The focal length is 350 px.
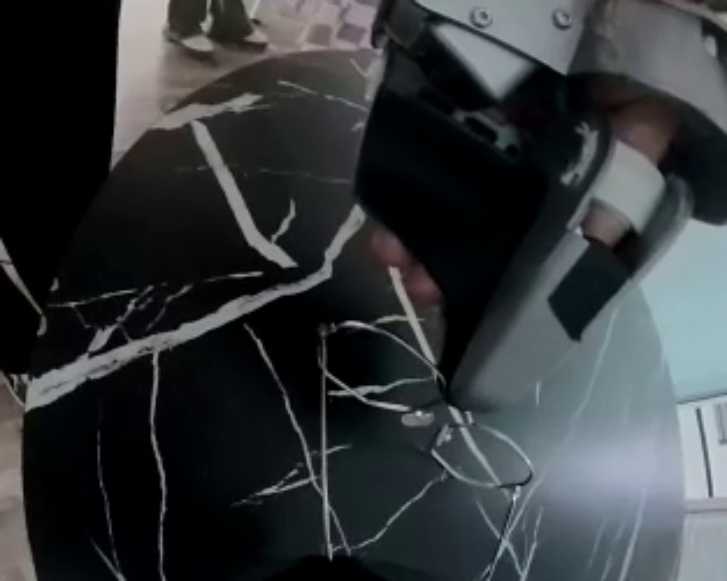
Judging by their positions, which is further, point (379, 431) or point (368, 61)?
point (368, 61)

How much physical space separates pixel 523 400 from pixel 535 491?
63 mm

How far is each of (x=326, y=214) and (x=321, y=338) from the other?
0.075 meters

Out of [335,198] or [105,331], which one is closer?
[105,331]

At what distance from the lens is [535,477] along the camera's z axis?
0.668ft

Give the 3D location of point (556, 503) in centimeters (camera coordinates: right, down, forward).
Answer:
(14.5, 14.5, 20.7)

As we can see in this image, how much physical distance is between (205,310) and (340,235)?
87 mm

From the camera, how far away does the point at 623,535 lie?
0.250m

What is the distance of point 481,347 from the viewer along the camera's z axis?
11.5cm

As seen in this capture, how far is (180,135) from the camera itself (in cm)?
17.8

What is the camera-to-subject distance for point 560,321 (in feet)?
0.333

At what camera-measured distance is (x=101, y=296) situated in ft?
0.391

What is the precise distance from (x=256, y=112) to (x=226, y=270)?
12.2 cm

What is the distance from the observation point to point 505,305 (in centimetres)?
10.9

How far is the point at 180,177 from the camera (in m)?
0.164

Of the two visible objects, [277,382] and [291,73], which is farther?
[291,73]

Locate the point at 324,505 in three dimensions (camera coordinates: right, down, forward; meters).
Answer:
(-0.016, 0.088, 0.125)
